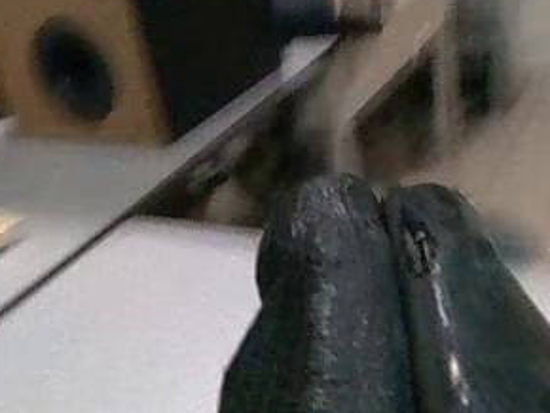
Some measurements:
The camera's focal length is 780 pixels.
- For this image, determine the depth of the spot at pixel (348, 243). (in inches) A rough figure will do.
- Approx. 3 inches.
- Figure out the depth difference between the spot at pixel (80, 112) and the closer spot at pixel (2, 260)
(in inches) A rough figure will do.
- Approx. 7 inches.
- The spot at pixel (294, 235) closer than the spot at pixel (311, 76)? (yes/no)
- Yes.
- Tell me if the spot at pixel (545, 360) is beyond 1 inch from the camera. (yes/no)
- Yes.
